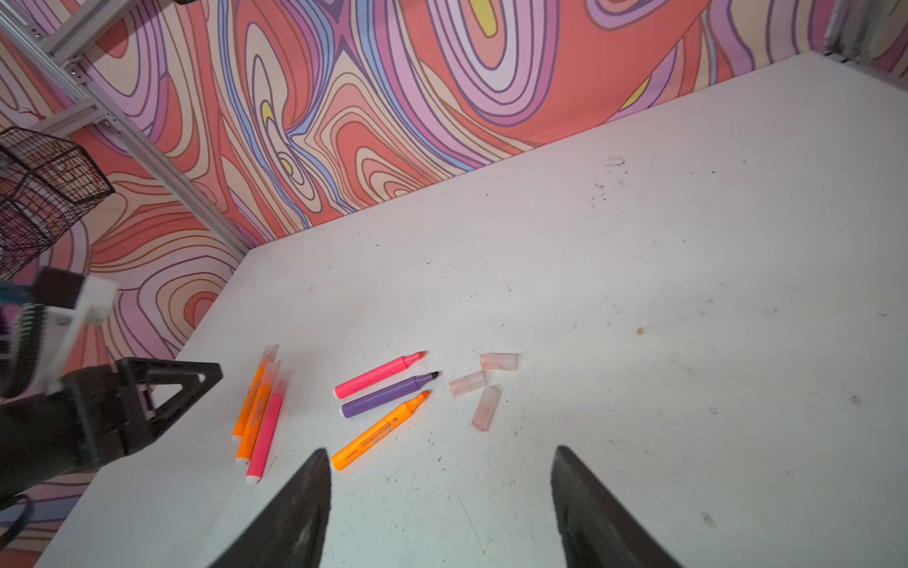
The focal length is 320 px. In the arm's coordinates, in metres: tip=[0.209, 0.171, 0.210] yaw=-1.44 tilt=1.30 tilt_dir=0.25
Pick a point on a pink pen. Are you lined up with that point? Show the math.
Pink pen: at (263, 442)
Spot straight below the gripper: (550, 562)
Gap right in the picture ≈ -0.310 m
Gap up in the picture ≈ 0.125 m
Picture right, in the arm's axes = (cos(yaw), sin(yaw)) = (cos(-1.44), sin(-1.44)) = (0.130, -0.991)
Picture up, in the arm's axes = (-sin(yaw), cos(yaw)) = (0.991, 0.130)
Move = gap right × picture right + gap up × picture up = -0.310 × (0.130, -0.991) + 0.125 × (0.991, 0.130) = (0.084, 0.323) m
New position = tip + move = (0.209, 0.171) + (0.084, 0.323) = (0.293, 0.494) m
Distance to move = √(0.084² + 0.323²) = 0.334 m
Lined up (within 0.02 m)? 0.334 ≥ 0.02, so no
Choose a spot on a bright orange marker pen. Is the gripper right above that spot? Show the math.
Bright orange marker pen: at (402, 412)
Spot straight below the gripper: (550, 562)
Gap right in the picture ≈ -0.120 m
Gap up in the picture ≈ 0.121 m
Picture right, in the arm's axes = (cos(yaw), sin(yaw)) = (cos(-1.44), sin(-1.44)) = (0.130, -0.991)
Picture up, in the arm's axes = (-sin(yaw), cos(yaw)) = (0.991, 0.130)
Move = gap right × picture right + gap up × picture up = -0.120 × (0.130, -0.991) + 0.121 × (0.991, 0.130) = (0.104, 0.135) m
New position = tip + move = (0.209, 0.171) + (0.104, 0.135) = (0.313, 0.306) m
Distance to move = √(0.104² + 0.135²) = 0.170 m
Lined up (within 0.02 m)? 0.170 ≥ 0.02, so no
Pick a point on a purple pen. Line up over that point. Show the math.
Purple pen: at (408, 385)
Spot straight below the gripper: (550, 562)
Gap right in the picture ≈ -0.114 m
Gap up in the picture ≈ 0.148 m
Picture right, in the arm's axes = (cos(yaw), sin(yaw)) = (cos(-1.44), sin(-1.44)) = (0.130, -0.991)
Picture up, in the arm's axes = (-sin(yaw), cos(yaw)) = (0.991, 0.130)
Move = gap right × picture right + gap up × picture up = -0.114 × (0.130, -0.991) + 0.148 × (0.991, 0.130) = (0.132, 0.132) m
New position = tip + move = (0.209, 0.171) + (0.132, 0.132) = (0.341, 0.303) m
Distance to move = √(0.132² + 0.132²) = 0.187 m
Lined up before the move (within 0.02 m)? 0.187 ≥ 0.02, so no
